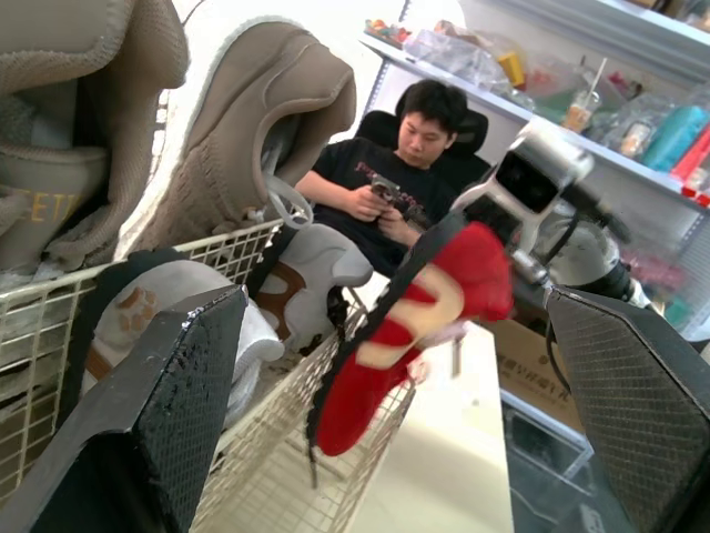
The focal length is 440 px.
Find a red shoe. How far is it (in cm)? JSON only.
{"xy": [459, 285], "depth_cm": 23.4}
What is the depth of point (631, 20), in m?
1.314
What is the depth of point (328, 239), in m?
0.298
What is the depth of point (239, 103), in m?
0.229
